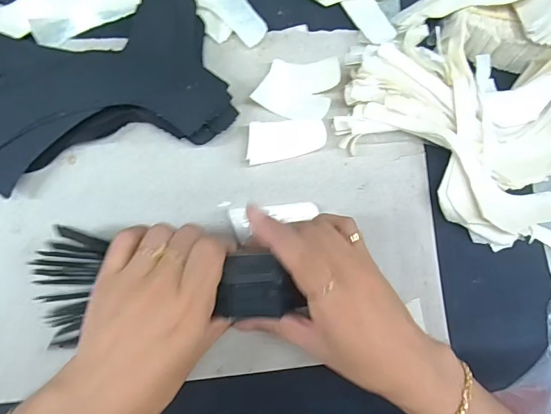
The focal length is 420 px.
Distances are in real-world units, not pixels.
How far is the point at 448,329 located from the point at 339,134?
0.179 m

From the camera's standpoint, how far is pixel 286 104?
0.335m

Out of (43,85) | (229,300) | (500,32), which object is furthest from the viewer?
(500,32)

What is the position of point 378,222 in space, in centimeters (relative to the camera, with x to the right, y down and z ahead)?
(8.4, 1.2, 34.5)

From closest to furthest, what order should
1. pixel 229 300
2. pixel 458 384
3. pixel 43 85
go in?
pixel 229 300 < pixel 458 384 < pixel 43 85

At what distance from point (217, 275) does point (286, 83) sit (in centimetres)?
16.8

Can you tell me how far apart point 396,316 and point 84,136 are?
0.257 meters

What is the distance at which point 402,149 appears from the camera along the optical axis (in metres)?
0.349

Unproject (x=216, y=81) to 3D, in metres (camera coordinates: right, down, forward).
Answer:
(-0.044, -0.094, 0.317)

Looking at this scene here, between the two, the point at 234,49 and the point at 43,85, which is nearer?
the point at 43,85

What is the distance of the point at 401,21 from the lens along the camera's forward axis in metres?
0.347

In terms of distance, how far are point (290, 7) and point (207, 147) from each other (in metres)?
0.141

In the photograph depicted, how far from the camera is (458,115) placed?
13.04 inches

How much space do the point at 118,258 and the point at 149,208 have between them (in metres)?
0.080

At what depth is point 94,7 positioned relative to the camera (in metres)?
0.338

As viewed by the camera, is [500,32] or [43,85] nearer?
[43,85]

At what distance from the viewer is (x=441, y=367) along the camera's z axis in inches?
10.85

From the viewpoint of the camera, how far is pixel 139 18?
31.3 centimetres

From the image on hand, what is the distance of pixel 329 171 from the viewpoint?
0.348 meters

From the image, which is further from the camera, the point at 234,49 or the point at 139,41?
the point at 234,49

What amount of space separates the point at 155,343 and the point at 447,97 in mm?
276

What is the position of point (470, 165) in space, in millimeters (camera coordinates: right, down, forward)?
(154, -33, 333)

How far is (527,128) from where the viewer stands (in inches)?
13.62
